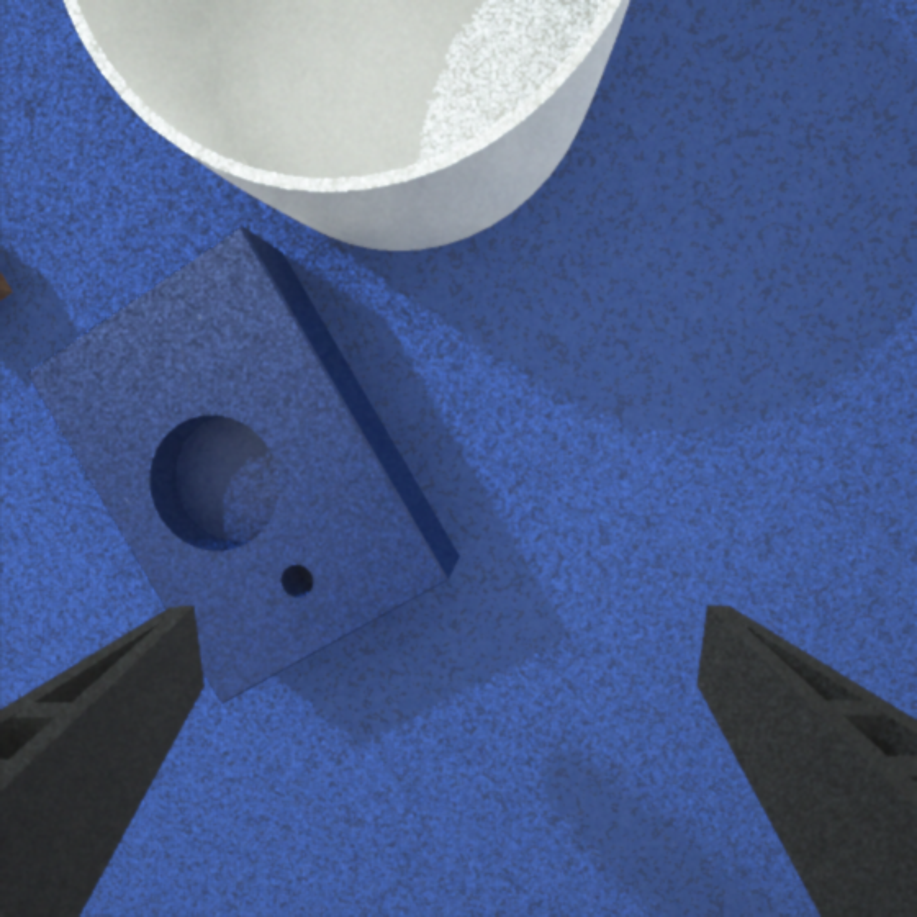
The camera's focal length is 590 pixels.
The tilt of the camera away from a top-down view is 8 deg.
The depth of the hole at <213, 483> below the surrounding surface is 0.9 centimetres.
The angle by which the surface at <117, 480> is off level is 0 deg.
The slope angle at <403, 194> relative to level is 88 deg.
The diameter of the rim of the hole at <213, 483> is 2.7 centimetres.
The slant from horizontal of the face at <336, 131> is 0 deg.
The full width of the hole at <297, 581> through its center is 0.7 centimetres.
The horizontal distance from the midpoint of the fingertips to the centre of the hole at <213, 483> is 5.5 centimetres.
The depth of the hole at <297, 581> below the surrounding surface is 1.0 centimetres.
